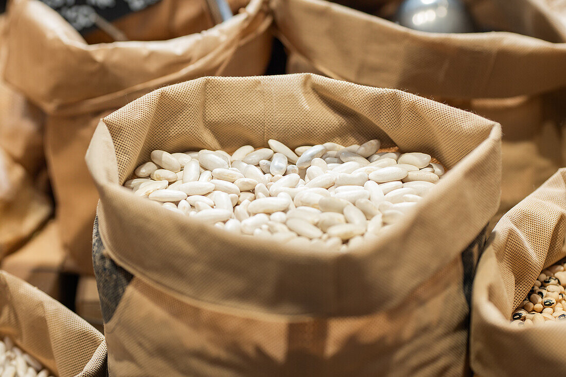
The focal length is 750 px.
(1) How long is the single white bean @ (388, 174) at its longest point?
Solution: 19 millimetres
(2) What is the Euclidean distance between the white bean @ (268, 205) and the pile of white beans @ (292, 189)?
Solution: 17 millimetres
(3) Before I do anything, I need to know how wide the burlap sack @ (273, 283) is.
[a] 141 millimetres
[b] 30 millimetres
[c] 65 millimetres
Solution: a
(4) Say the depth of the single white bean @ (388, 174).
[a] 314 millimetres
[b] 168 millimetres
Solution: a
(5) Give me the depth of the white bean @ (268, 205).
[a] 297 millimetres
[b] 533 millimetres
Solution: a
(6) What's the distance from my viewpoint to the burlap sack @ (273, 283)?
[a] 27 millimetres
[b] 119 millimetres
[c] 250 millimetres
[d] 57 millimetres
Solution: c
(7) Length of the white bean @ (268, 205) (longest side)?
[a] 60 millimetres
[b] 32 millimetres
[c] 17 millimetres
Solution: c
